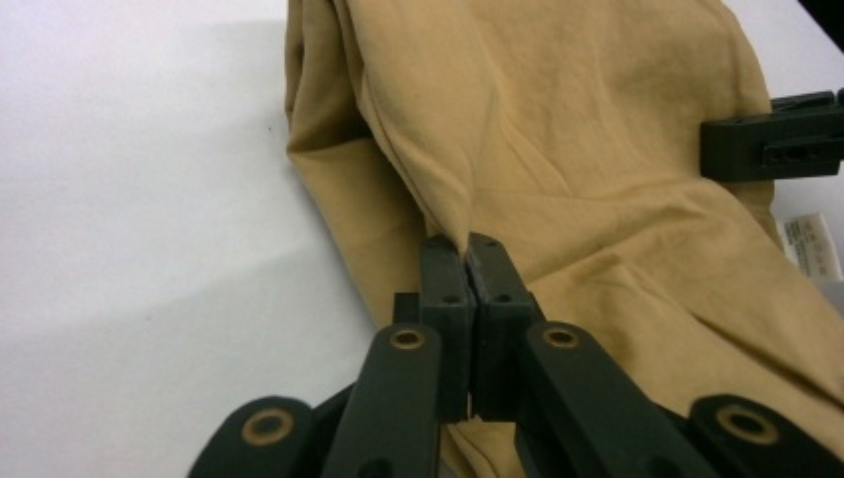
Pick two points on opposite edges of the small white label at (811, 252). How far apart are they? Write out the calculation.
True size ≈ 3.5 cm
Edge pixels: (799, 216), (821, 282)
Size in the image = √((821 − 799)² + (282 − 216)²) = 70 px
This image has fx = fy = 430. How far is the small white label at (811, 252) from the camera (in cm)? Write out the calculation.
Distance = focal length × true size ÷ size in the image = 430 × 3.5 ÷ 70 = 21.5 cm
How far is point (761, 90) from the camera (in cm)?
16.1
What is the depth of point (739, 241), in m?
0.149
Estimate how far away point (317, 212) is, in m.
0.121
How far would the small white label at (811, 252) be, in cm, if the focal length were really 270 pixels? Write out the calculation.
Distance = focal length × true size ÷ size in the image = 270 × 3.5 ÷ 70 = 13.5 cm
